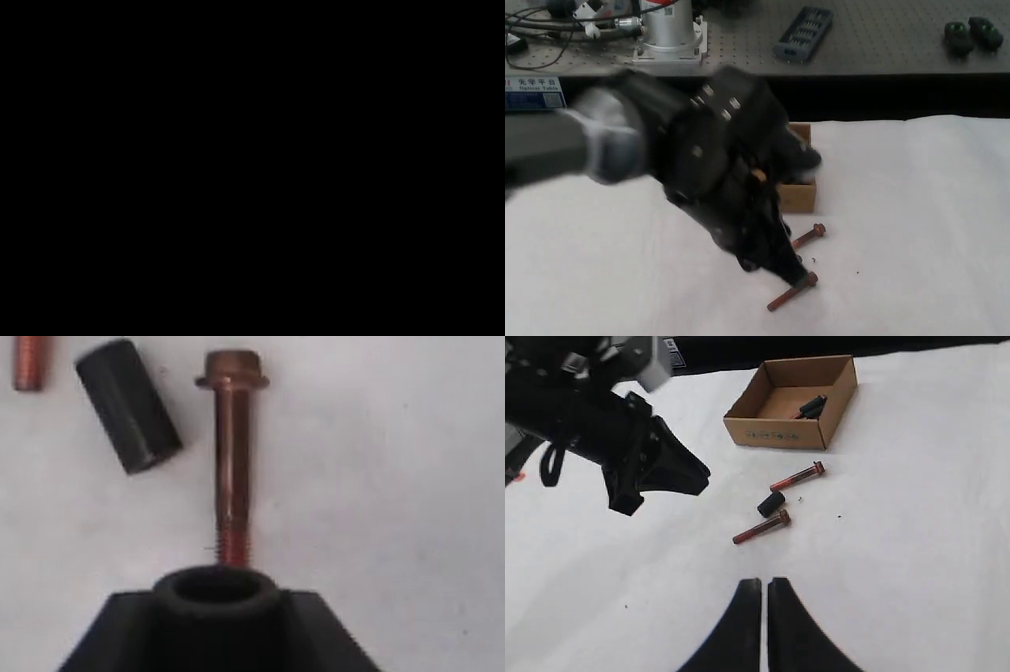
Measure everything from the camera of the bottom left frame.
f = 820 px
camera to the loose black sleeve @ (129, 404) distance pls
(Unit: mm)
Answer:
210 mm from the camera.
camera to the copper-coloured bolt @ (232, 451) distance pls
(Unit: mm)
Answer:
210 mm, roughly.
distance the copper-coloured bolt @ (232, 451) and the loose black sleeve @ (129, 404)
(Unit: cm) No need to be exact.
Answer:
Around 3 cm, point to point.
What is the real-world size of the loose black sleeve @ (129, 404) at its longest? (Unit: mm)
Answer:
I'd say 34 mm.
